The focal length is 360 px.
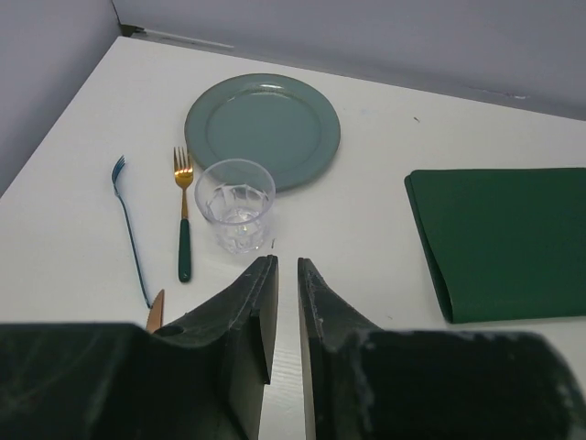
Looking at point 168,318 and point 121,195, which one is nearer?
point 168,318

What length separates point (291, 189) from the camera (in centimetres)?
48.6

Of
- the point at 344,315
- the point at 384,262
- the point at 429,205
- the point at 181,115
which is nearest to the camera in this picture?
the point at 344,315

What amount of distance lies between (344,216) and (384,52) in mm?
313

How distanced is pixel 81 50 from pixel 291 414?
0.621m

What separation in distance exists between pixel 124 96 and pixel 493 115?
1.942 feet

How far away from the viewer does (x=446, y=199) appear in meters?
0.487

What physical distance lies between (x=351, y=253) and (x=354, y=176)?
0.119 metres

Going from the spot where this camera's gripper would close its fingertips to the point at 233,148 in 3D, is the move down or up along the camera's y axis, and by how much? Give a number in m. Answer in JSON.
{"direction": "up", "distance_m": 0.123}

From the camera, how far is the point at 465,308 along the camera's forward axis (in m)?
0.393

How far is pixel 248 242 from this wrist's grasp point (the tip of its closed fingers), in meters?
0.267

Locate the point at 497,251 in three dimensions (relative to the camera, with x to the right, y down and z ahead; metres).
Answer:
(0.251, 0.035, 0.445)

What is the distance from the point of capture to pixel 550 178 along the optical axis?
0.516 m

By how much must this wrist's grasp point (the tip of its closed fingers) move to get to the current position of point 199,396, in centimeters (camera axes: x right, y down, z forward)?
(-1.1, 1.1, -9.4)

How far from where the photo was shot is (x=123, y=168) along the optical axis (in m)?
0.486

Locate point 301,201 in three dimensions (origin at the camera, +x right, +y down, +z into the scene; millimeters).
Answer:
(6, -30, 477)

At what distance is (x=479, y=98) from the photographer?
0.617 m

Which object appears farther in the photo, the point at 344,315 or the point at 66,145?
the point at 66,145

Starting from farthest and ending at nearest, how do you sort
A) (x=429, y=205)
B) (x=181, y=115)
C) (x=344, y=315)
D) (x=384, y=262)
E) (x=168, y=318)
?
(x=181, y=115) > (x=429, y=205) > (x=384, y=262) > (x=168, y=318) > (x=344, y=315)

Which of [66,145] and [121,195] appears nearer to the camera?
[121,195]

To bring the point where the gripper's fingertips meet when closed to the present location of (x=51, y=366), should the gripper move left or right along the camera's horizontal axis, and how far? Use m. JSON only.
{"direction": "left", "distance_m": 0.017}

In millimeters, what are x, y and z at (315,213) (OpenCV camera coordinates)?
(24, -14, 469)

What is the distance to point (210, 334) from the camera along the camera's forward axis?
0.070 metres

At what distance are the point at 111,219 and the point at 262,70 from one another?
346mm

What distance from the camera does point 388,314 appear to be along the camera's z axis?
0.408 metres

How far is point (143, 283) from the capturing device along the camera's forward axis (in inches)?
16.07

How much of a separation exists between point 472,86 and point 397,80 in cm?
12.7
